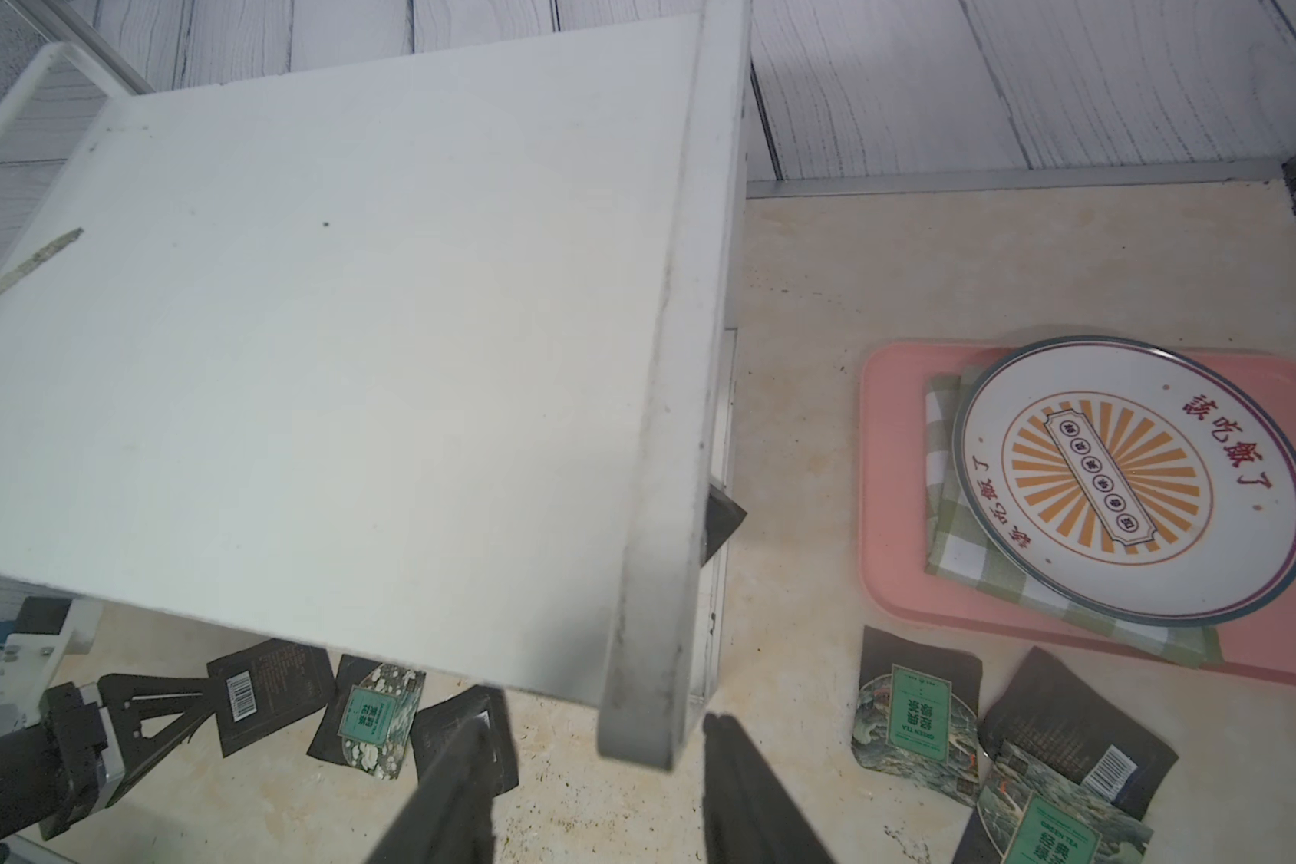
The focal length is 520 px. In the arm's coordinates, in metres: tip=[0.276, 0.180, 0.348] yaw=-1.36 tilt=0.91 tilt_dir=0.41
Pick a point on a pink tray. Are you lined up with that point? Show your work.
Pink tray: at (896, 565)
Where the gripper would land if lowered straight down: (604, 728)
Gap right in the picture: about 0.147 m
Gap up in the picture: about 0.085 m
Picture right, in the arm's axes = (cos(yaw), sin(yaw)) = (cos(-1.36), sin(-1.36)) = (0.209, -0.978)
Picture up, in the arm's axes = (-sin(yaw), cos(yaw)) = (0.978, 0.209)
Move = gap right * picture right + gap up * picture up = 0.147 * (0.209, -0.978) + 0.085 * (0.978, 0.209) = (0.114, -0.126) m
New position = tip + move = (0.276, 0.180) + (0.114, -0.126) = (0.390, 0.054) m
Distance to move = sqrt(0.114^2 + (-0.126)^2) = 0.170 m
Lined up (within 0.02 m)? 0.170 >= 0.02, so no
